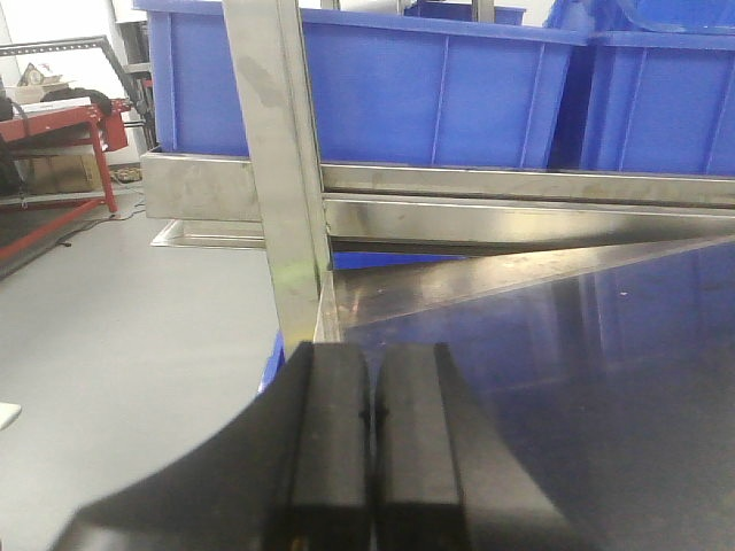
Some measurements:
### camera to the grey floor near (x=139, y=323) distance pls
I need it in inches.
I'd say 83.9 in.

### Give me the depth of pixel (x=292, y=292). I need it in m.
Somewhere near 0.594 m.

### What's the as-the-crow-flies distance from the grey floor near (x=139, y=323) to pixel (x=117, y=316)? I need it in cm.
Estimated: 13.6 cm.

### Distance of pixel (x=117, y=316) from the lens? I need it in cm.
The depth is 220.6 cm.

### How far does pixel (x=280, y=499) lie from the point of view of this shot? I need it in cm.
Approximately 6.9 cm.

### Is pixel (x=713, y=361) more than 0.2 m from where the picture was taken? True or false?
true

